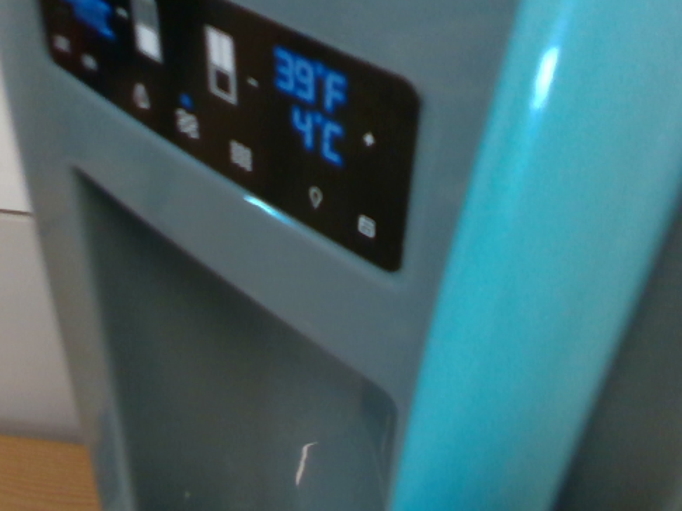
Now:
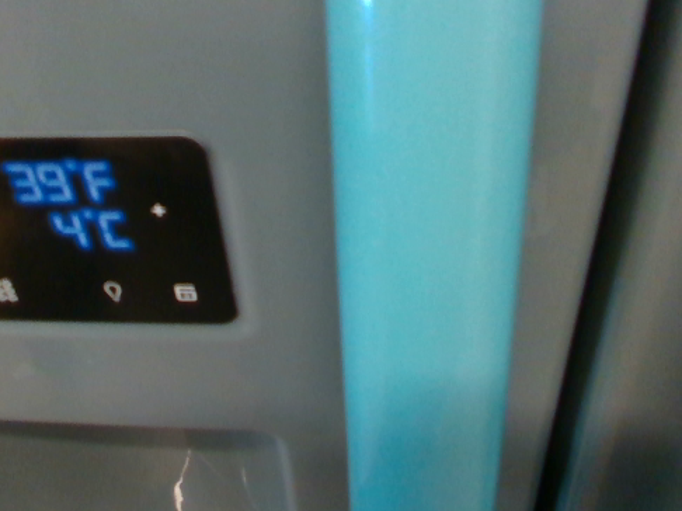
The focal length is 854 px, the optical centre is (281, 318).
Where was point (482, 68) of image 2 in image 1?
out of view
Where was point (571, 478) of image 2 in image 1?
out of view
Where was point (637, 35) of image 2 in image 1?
out of view
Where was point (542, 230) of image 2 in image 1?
out of view
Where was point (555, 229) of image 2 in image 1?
out of view
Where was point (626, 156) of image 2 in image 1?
out of view
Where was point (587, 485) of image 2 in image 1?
out of view
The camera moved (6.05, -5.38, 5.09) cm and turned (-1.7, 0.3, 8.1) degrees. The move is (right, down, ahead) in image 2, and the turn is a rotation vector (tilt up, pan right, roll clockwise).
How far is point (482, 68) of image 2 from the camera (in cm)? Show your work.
In image 1: out of view, so can't triangulate
Depth by eye: about 9.6 cm
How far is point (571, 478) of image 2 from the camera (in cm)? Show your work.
In image 1: out of view, so can't triangulate
Depth by eye: about 14.0 cm
